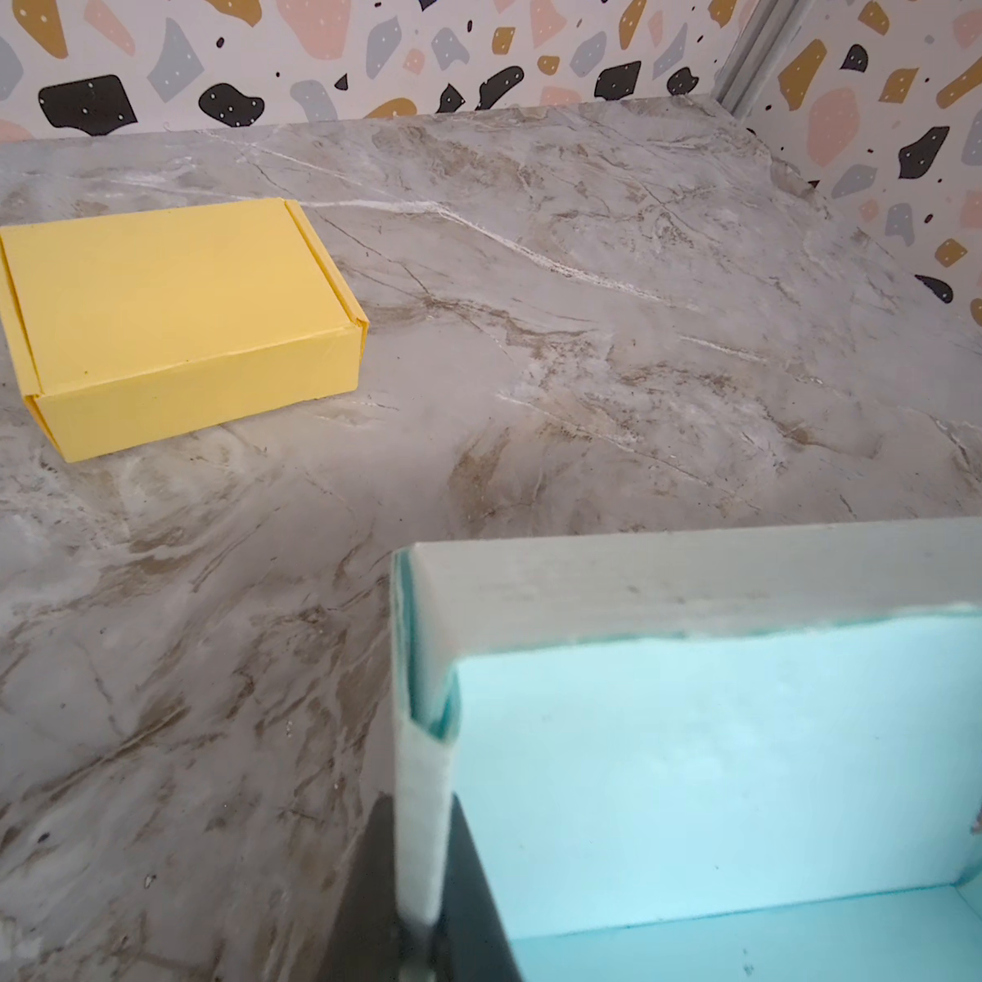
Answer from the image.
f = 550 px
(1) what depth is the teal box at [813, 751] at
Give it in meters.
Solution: Somewhere near 0.133 m.
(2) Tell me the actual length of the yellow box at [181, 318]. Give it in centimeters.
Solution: close to 15.3 cm
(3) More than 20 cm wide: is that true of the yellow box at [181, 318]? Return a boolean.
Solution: false
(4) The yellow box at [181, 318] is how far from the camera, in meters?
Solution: Roughly 0.255 m.
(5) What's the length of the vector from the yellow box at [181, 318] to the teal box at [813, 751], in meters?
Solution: I get 0.275 m.
